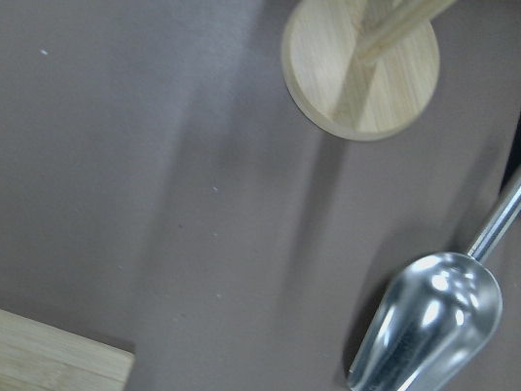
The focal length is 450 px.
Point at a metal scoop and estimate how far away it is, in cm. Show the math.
Location: (437, 316)
Endpoints: (416, 260), (491, 334)
Span in the image = √((491 - 416)² + (334 - 260)²) = 105 px
Physical span ≈ 9.0 cm
Distance = focal length × physical span / span in the image = 450 × 9.0 / 105 = 38.6 cm
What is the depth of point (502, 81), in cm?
43.4
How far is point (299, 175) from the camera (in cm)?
39.8
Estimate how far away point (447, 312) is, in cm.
38.3
